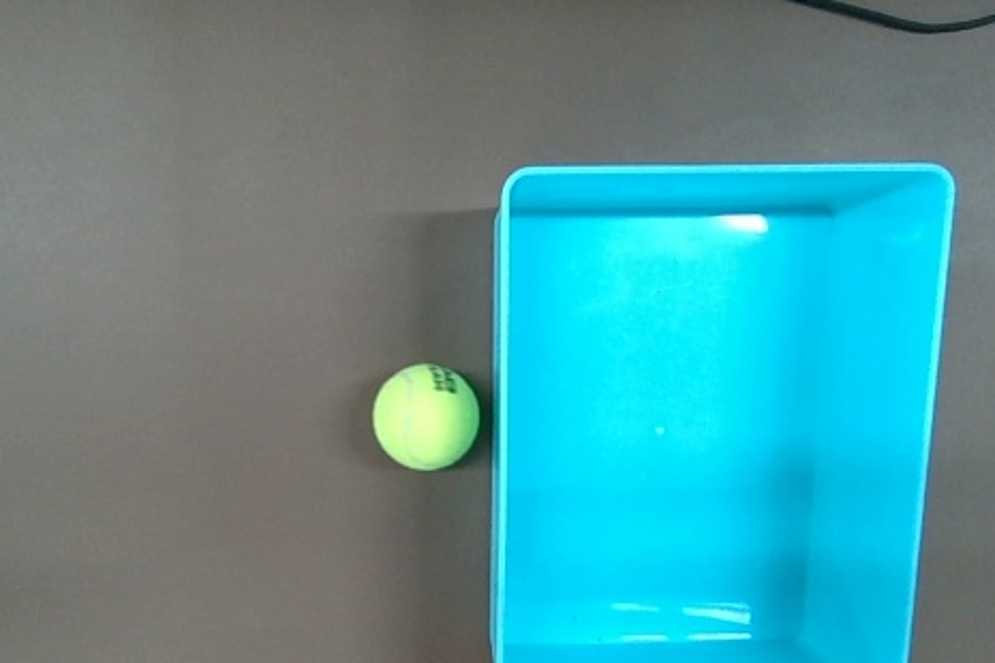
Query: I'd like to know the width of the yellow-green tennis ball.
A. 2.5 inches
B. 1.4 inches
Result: A
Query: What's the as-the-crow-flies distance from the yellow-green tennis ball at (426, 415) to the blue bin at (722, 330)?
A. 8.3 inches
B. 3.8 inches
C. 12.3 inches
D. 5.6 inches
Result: A
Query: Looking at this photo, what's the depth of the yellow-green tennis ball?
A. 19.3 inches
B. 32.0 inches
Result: A
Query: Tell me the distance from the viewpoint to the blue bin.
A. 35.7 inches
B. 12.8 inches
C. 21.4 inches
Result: C
